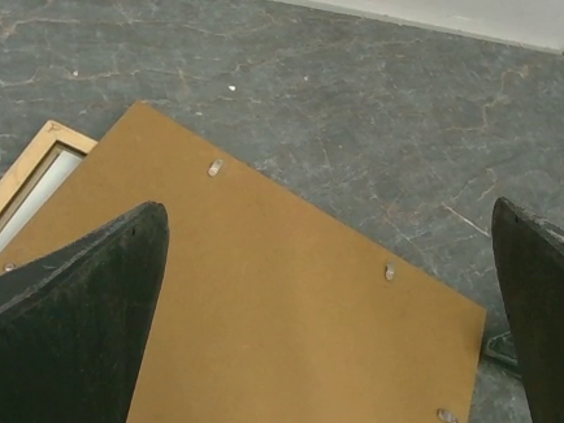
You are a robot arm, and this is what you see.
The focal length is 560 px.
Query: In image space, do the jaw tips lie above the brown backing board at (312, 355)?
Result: Yes.
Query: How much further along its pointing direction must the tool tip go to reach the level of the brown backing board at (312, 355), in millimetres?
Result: Approx. 81 mm.
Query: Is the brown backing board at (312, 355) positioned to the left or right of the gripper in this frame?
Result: Hmm, left.
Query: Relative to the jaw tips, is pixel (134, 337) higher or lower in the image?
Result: In the image, pixel (134, 337) appears lower than the jaw tips.
